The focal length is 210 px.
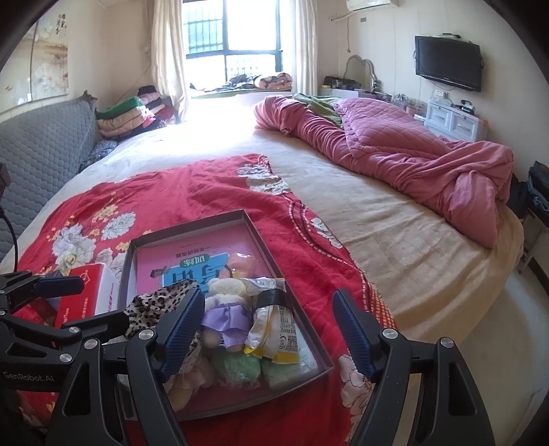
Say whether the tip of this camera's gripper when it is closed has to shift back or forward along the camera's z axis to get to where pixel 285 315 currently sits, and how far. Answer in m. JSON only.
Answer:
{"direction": "forward", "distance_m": 0.058}

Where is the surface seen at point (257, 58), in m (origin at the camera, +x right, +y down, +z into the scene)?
(-0.214, -2.990, 2.663)

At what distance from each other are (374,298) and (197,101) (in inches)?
117.22

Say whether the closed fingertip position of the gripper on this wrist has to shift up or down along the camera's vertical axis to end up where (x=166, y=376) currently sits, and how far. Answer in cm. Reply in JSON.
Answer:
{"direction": "down", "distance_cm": 1.7}

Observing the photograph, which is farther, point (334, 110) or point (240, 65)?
point (240, 65)

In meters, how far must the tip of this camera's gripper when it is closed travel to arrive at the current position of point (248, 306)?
0.083

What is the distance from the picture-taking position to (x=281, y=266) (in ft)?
1.026

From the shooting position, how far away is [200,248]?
0.348 meters

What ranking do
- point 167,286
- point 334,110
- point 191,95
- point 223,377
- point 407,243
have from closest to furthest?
1. point 223,377
2. point 167,286
3. point 407,243
4. point 334,110
5. point 191,95

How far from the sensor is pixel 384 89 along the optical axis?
1.909m

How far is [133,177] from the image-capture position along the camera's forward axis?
60.7 centimetres

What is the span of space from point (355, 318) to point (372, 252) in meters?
0.279

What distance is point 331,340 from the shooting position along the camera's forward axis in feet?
0.703

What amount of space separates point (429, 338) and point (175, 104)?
2856 mm

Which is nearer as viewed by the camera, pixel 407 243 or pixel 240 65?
pixel 407 243

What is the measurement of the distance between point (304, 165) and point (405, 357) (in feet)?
2.135

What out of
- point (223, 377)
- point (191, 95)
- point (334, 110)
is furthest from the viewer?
point (191, 95)

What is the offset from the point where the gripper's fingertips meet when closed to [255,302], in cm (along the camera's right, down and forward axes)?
(-1.5, 2.8, 6.8)

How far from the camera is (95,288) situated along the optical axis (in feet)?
0.611

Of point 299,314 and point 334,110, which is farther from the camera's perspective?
point 334,110

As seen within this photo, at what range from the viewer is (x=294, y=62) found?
223.5cm

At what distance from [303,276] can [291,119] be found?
80.7 cm

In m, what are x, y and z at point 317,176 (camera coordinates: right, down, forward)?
(0.132, -0.164, 0.574)

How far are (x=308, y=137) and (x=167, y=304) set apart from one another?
772 millimetres

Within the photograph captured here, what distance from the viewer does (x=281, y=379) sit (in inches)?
6.56

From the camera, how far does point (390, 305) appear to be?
250mm

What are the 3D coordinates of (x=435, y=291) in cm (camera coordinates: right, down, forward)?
(26.1, 9.0, 25.1)
